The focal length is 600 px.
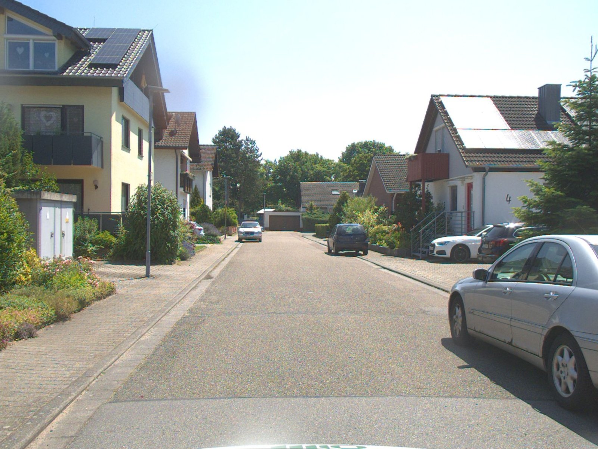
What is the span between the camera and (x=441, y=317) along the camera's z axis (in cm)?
990

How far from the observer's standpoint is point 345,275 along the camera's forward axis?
17.3m

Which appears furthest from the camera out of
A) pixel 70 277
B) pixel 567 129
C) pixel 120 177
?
pixel 120 177

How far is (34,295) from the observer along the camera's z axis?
9674mm

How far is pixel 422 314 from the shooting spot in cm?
1019

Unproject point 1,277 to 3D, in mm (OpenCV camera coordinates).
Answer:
(-4491, 753, 9012)

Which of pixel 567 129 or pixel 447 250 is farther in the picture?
pixel 447 250

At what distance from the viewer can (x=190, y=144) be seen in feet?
168

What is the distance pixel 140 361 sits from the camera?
670 cm

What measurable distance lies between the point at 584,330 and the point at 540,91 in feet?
86.3

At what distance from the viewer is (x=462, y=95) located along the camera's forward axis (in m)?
30.0

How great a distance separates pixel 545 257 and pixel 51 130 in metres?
22.1

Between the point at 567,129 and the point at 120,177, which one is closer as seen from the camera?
the point at 567,129

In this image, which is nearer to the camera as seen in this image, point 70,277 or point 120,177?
point 70,277

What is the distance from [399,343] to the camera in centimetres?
758

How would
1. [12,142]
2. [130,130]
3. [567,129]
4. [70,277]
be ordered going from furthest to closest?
[130,130], [12,142], [567,129], [70,277]

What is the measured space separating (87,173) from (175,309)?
581 inches

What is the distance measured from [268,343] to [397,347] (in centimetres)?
157

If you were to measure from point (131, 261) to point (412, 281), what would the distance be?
9.67 m

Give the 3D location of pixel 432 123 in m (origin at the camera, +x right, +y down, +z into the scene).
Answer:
(6.90, -4.95, 31.25)

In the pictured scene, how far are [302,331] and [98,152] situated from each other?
17559 millimetres

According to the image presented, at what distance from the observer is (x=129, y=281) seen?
14.8m

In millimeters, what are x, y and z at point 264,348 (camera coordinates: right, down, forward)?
(-412, 1407, 7182)
